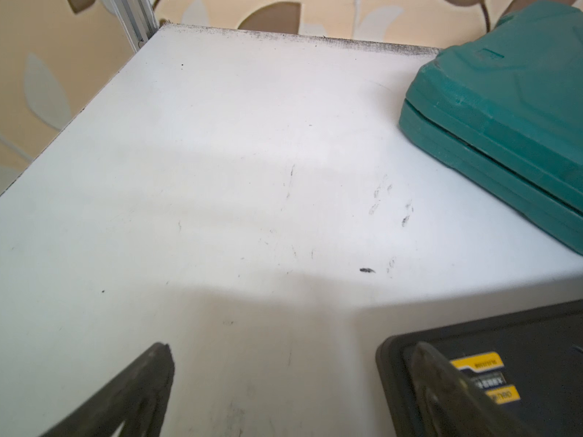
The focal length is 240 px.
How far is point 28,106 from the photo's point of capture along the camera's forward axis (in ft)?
0.838

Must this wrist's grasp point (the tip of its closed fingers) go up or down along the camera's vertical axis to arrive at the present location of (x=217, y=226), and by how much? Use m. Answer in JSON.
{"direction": "up", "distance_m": 0.044}

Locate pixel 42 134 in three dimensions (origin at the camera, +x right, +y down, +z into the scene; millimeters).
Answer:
(-276, -88, 271)

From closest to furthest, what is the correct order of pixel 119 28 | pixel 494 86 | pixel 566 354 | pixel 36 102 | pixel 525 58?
pixel 566 354 → pixel 494 86 → pixel 525 58 → pixel 36 102 → pixel 119 28

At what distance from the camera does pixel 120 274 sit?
0.159 meters

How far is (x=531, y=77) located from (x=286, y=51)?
0.818ft

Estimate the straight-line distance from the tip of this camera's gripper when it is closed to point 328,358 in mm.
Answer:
50

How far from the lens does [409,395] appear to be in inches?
4.25

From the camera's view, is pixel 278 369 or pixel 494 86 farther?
pixel 494 86

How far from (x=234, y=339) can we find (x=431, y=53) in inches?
15.13

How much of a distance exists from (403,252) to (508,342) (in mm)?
67

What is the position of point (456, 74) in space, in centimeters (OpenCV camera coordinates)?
(12.4, -10.1, 18.2)

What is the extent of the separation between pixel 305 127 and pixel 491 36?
180 mm

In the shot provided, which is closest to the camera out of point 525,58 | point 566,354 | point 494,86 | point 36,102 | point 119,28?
point 566,354

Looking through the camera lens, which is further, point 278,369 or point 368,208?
point 368,208

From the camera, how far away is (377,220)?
0.182 metres

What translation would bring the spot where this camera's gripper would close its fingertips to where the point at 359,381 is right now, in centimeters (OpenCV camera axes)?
(3.6, 3.1, 3.4)

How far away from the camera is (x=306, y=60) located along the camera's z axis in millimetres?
302

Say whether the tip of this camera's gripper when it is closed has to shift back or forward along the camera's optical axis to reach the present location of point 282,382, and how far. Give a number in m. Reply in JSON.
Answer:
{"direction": "forward", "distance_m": 0.034}

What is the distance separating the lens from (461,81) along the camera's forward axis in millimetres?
178

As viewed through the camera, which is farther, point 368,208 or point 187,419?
point 368,208

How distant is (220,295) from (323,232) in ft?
0.259

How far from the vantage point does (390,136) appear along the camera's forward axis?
0.757 feet

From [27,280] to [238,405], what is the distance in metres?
0.153

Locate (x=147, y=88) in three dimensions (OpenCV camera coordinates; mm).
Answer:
(-157, -134, 267)

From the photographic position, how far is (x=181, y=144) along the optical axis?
0.222 metres

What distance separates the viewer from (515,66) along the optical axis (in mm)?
190
